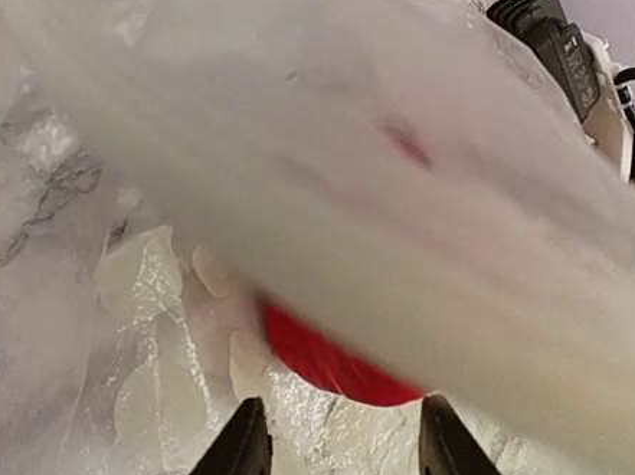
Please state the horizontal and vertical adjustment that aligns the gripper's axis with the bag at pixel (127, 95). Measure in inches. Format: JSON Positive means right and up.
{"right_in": -2.8, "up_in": 1.8}
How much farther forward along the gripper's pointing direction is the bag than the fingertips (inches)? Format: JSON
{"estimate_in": 3.2}
